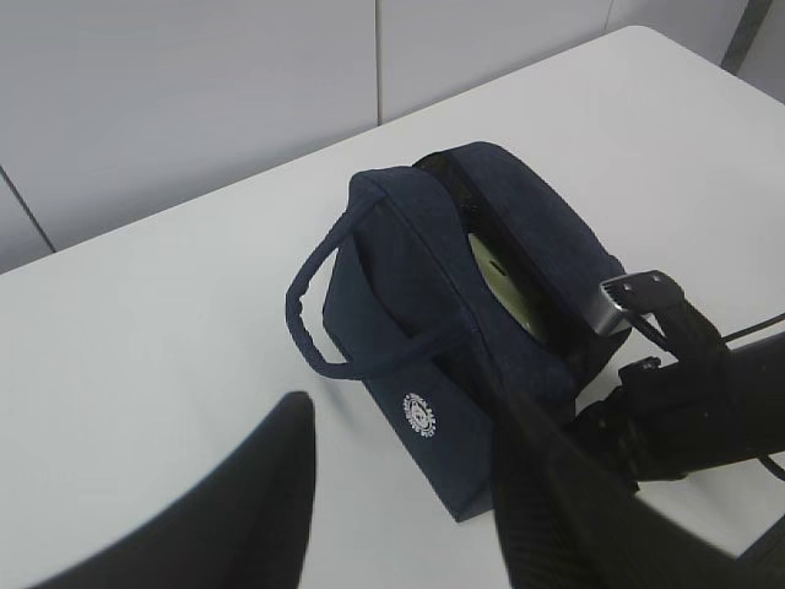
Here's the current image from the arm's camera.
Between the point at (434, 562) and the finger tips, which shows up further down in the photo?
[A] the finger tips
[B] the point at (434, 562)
[B] the point at (434, 562)
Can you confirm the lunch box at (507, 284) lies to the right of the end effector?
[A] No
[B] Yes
[B] Yes
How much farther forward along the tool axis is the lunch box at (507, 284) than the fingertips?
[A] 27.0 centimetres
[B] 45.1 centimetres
[A] 27.0 centimetres
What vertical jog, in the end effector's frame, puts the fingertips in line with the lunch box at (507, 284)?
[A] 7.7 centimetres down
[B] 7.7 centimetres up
[A] 7.7 centimetres down
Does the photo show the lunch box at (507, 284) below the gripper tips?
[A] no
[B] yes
[A] no
